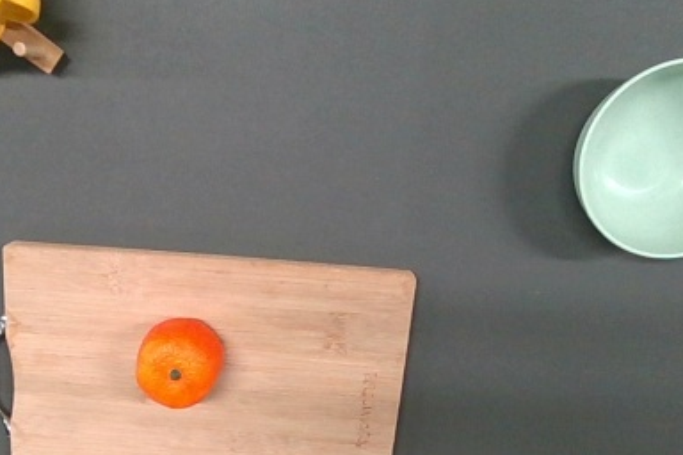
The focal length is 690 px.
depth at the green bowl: 20in
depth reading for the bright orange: 20in
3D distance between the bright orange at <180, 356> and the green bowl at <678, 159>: 16in
